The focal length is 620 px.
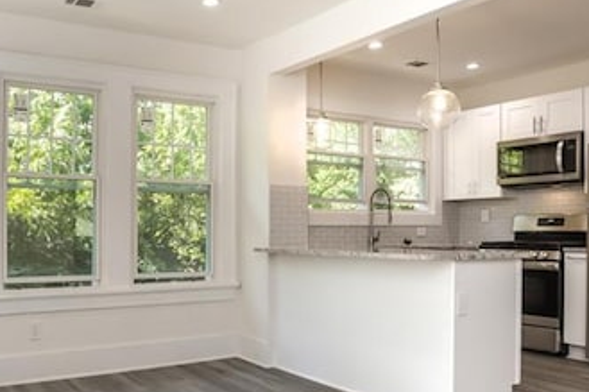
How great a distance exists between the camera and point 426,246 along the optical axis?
7.05 meters

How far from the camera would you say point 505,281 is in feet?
13.2

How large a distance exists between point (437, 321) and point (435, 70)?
358 cm

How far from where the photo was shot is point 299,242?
544cm

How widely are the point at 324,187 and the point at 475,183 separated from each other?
69.2 inches

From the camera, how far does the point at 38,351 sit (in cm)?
430

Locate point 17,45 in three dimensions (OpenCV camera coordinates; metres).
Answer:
(-2.04, -1.11, 4.37)

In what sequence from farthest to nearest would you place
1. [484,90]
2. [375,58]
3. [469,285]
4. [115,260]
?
[484,90] > [375,58] > [115,260] > [469,285]

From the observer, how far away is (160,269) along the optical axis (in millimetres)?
5040

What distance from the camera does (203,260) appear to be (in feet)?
17.5

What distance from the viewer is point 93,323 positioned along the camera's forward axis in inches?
180

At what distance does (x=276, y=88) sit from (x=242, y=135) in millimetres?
514

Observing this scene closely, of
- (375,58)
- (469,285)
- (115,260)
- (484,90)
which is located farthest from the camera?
(484,90)

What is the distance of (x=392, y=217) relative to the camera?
6800 millimetres

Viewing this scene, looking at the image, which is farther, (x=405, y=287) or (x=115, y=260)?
(x=115, y=260)

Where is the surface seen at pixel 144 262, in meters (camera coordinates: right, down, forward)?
(-1.25, 0.55, 4.96)

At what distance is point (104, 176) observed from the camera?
471 centimetres

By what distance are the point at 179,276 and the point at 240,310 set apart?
66 centimetres

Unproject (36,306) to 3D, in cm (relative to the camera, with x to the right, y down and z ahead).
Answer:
(-191, 82, 430)

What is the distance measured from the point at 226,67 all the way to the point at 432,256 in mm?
2718

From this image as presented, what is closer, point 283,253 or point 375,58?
point 283,253

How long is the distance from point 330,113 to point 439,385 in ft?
10.9

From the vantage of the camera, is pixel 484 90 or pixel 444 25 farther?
pixel 484 90
